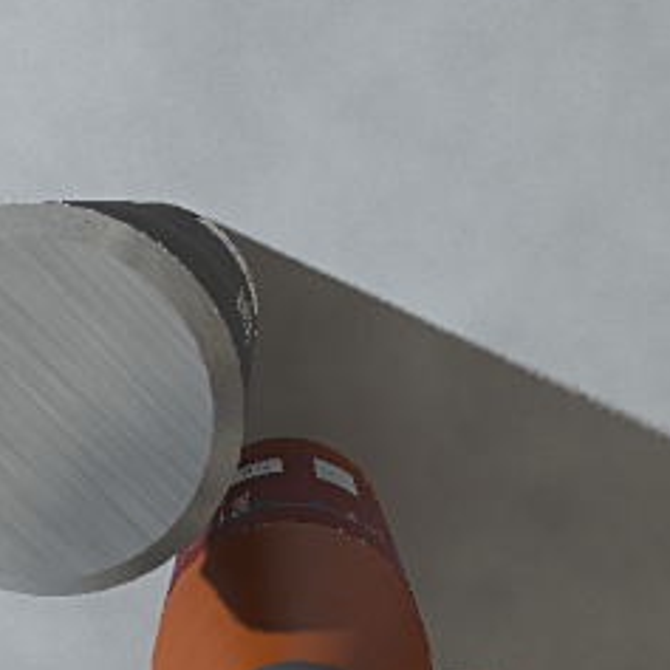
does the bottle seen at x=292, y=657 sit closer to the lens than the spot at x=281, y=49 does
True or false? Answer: True
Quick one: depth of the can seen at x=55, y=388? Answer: Approx. 12.8 centimetres
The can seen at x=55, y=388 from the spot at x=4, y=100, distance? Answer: Approx. 14.7 centimetres
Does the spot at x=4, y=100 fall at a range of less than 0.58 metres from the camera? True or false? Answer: True
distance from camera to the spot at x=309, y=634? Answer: Approx. 16.6 centimetres
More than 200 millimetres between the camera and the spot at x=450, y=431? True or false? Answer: True
